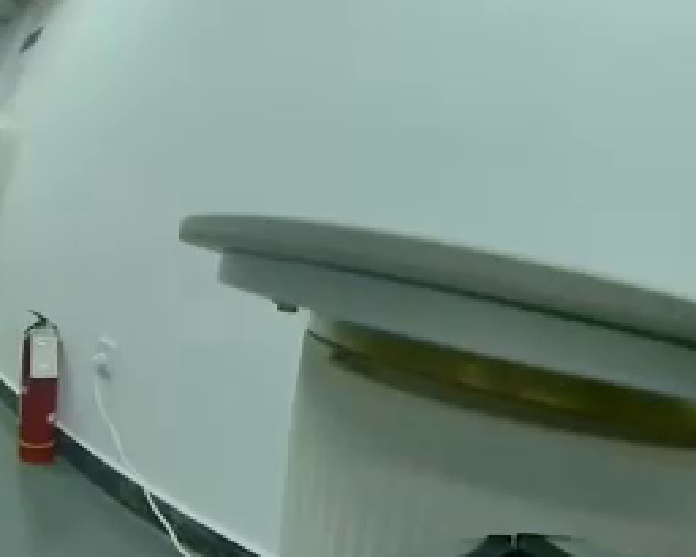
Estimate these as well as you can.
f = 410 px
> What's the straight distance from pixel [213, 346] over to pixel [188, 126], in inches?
Roughly 26.0 inches.
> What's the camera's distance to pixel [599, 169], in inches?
Roughly 26.2 inches from the viewpoint.
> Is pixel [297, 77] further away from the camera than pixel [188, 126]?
No
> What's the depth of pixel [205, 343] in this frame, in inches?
That's 44.2 inches.
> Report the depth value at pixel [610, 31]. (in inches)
Around 27.4 inches.
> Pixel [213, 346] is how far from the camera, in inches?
Depth: 43.5 inches.
